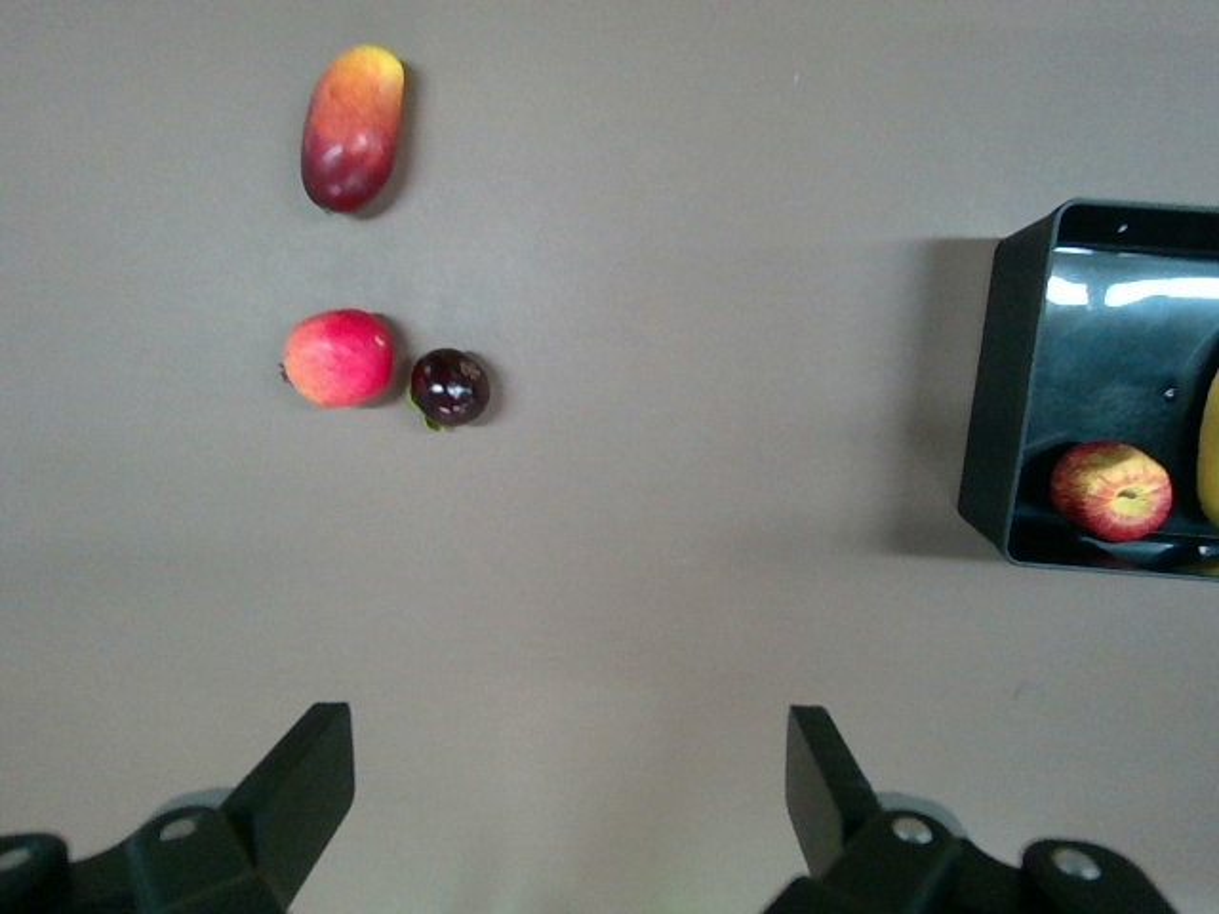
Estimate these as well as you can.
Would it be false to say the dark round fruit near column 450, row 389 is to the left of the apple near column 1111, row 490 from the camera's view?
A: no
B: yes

A: no

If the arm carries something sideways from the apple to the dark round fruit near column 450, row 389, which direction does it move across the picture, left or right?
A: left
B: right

A: left

